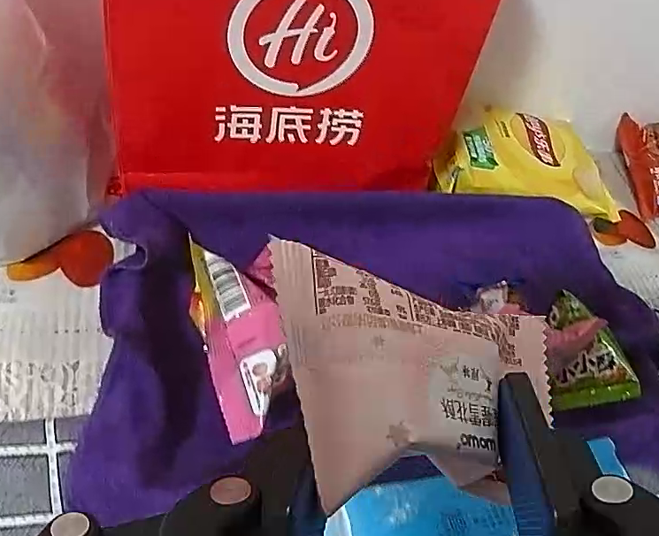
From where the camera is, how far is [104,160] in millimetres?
373

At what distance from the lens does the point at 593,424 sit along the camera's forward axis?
302 mm

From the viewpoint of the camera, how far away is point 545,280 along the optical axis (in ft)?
1.279

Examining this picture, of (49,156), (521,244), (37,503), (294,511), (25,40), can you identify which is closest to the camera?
(294,511)

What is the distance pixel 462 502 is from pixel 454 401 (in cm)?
15.3

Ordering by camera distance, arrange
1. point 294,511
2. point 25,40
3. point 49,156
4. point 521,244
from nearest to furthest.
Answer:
point 294,511, point 25,40, point 49,156, point 521,244

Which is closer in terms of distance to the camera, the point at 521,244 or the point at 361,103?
the point at 361,103

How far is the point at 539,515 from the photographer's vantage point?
73 mm

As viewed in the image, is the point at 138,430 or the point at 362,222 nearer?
the point at 138,430

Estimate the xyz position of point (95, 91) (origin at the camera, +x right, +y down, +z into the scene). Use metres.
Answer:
(-0.174, -0.124, 0.356)

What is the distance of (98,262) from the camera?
361 millimetres

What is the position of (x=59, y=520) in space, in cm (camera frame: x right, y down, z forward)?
(-4.3, 3.8, 7.0)

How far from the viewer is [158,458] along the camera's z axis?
251mm

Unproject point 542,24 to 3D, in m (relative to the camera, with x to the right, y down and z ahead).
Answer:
(0.183, -0.217, 0.422)

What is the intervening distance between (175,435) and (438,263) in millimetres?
222

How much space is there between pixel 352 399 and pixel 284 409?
0.196m

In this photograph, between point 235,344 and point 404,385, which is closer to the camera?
point 404,385

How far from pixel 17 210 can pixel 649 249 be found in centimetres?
53.3

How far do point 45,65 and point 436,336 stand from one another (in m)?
0.312

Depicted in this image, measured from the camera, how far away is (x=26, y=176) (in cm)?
29.9

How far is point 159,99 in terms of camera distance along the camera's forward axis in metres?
0.308

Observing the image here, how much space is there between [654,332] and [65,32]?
1.558ft

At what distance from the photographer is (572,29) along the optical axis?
43.0 centimetres
